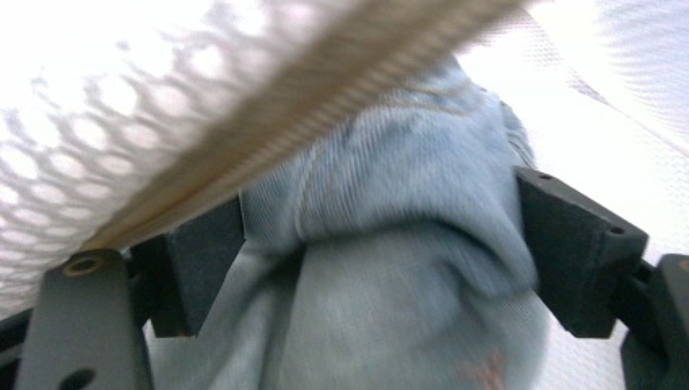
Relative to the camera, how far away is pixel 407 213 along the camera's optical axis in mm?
85

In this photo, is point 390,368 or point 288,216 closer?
point 390,368

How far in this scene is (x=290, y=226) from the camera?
0.338 ft

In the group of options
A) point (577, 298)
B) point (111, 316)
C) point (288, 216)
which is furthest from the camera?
point (288, 216)

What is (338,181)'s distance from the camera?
94 mm

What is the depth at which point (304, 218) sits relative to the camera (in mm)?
99

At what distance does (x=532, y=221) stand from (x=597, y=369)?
0.117 m

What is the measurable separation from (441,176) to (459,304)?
32 mm

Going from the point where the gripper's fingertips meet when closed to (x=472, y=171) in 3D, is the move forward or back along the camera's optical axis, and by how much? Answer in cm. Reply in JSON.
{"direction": "back", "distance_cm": 2.2}

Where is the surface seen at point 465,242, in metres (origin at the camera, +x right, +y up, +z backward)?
(0.029, -0.012, -0.085)

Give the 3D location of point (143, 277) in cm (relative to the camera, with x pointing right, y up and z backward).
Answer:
(-4.2, -1.7, -7.4)

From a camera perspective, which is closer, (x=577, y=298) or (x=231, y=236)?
(x=577, y=298)

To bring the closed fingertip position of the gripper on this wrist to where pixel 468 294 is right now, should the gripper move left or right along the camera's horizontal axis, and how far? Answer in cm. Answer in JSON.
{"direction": "right", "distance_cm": 2.1}

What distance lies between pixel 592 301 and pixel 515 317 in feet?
0.058

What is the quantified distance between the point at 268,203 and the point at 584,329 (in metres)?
0.087

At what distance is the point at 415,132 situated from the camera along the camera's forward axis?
0.092 meters

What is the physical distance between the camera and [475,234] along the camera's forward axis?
85mm

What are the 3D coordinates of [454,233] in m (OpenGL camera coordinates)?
(0.027, -0.009, -0.086)

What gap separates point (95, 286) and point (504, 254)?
0.282ft

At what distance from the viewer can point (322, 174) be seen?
9.7 centimetres

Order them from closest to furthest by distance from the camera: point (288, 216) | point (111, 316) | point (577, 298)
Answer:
1. point (111, 316)
2. point (577, 298)
3. point (288, 216)

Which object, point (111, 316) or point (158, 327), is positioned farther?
point (158, 327)

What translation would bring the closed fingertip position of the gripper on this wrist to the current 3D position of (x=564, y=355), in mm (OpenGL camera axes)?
(93, -73, -51)

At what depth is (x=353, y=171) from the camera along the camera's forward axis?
0.304 ft

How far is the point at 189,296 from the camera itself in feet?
0.265

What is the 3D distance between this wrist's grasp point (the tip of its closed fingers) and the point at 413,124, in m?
0.029

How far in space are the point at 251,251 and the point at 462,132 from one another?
76 mm
